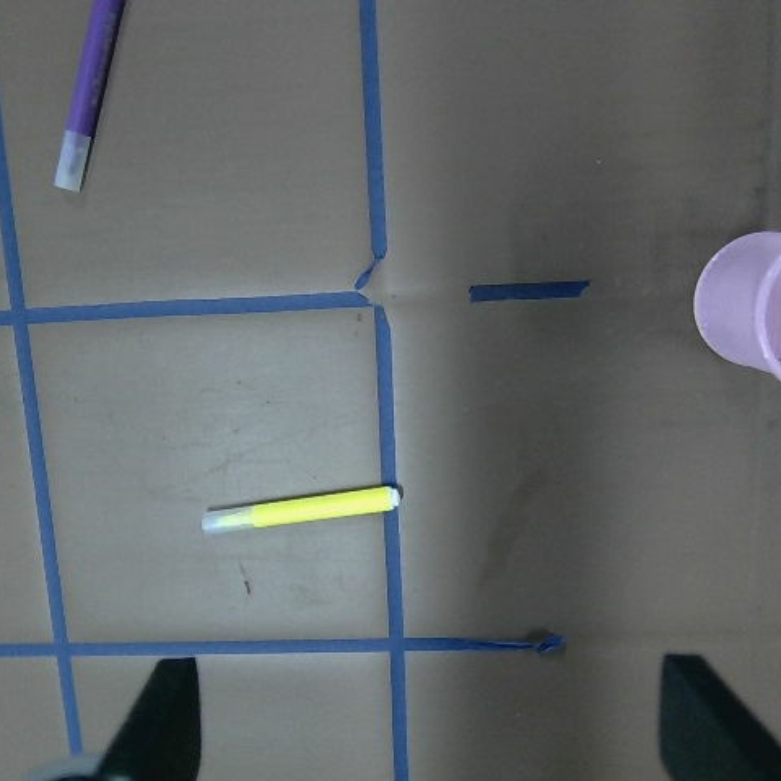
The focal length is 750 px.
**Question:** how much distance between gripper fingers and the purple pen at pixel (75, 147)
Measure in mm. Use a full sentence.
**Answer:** The gap between the jaw tips and the purple pen at pixel (75, 147) is about 426 mm.

